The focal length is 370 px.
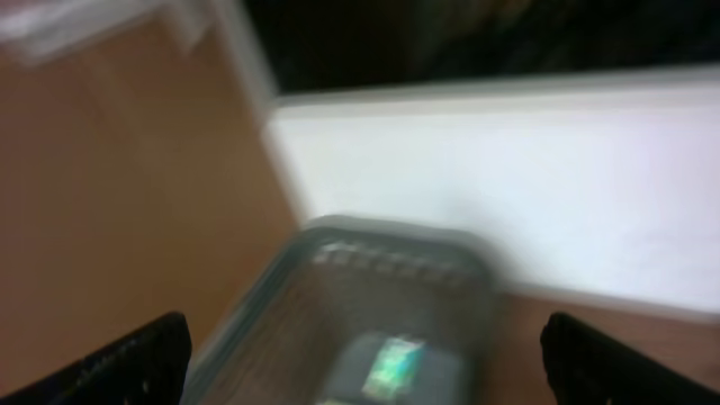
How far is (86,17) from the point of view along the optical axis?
0.444m

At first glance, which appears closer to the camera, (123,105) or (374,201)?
(123,105)

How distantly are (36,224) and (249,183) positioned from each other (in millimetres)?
322

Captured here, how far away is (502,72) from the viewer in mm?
533

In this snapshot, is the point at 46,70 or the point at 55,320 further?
the point at 55,320

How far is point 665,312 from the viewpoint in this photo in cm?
58.0

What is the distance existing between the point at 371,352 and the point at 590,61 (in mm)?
553

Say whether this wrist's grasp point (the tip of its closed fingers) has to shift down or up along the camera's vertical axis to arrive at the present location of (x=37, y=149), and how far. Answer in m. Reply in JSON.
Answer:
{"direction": "up", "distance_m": 0.096}

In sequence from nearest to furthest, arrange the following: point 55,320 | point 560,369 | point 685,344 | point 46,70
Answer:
point 560,369 → point 46,70 → point 55,320 → point 685,344

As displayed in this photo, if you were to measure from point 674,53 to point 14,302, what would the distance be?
32.87 inches

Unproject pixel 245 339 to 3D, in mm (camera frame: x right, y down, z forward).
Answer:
(-148, 171, 459)

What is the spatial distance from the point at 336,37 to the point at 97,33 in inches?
12.98

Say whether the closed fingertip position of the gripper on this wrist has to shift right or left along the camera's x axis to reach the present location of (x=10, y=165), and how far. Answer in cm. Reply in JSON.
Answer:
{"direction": "left", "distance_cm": 38.8}

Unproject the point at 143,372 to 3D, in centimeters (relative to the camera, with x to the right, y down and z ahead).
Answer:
(-4.7, 3.6, 7.7)

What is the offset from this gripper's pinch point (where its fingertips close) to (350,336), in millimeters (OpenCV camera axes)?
(-21, 198, 537)

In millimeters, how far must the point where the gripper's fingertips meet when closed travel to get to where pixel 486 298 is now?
364

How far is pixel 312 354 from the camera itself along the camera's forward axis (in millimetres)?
580

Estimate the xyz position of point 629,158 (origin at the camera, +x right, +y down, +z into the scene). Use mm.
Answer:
(345, -59, 469)

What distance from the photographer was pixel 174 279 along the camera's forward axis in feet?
1.896

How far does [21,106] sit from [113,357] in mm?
491

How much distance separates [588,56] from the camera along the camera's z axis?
1.578 feet

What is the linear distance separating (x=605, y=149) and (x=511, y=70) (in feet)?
0.550

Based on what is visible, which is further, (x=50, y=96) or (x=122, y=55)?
(x=122, y=55)

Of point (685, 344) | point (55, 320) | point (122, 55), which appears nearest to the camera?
point (55, 320)

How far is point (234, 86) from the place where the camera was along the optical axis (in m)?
0.644

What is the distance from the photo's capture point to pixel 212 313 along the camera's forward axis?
0.641m

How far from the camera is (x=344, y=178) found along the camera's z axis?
701mm
